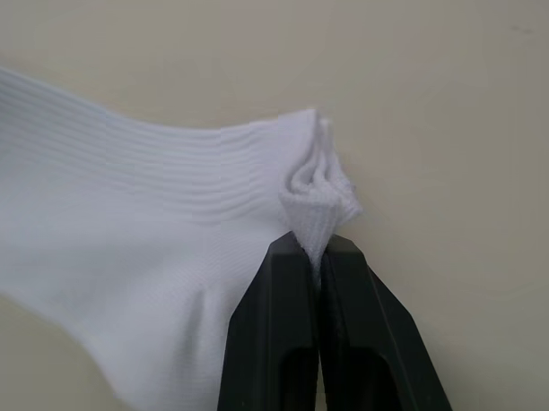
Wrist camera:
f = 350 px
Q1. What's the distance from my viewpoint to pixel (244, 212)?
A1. Roughly 4.3 inches.

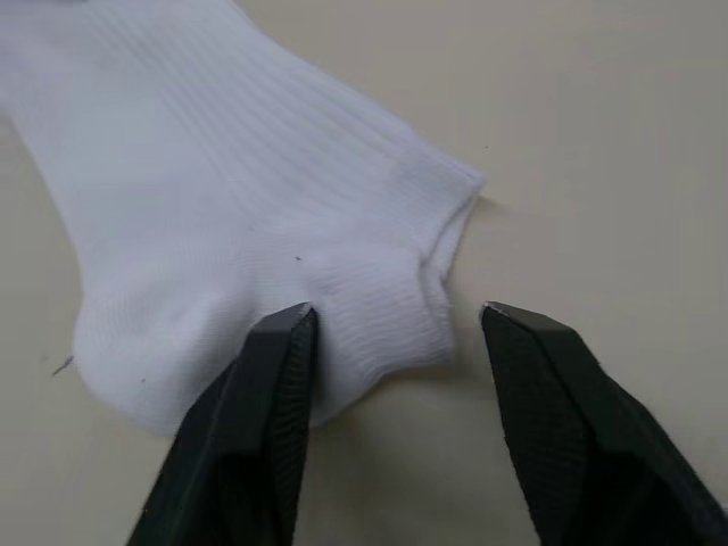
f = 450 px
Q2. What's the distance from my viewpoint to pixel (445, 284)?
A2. Roughly 3.7 inches.

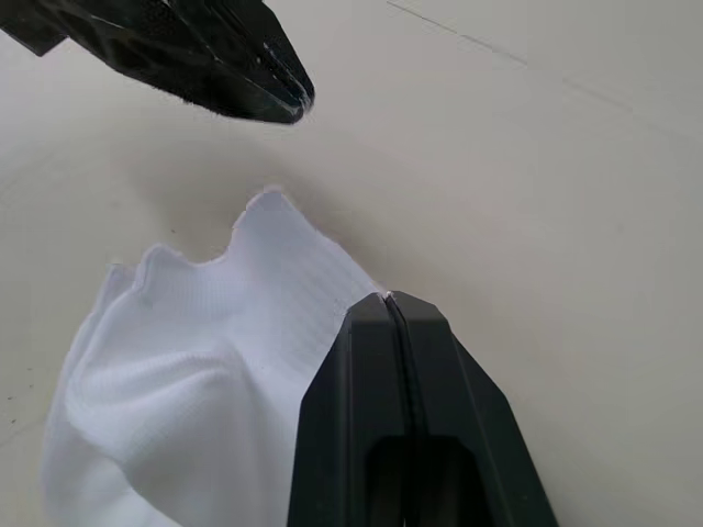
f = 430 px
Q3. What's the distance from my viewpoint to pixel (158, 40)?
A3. Roughly 3.7 inches.

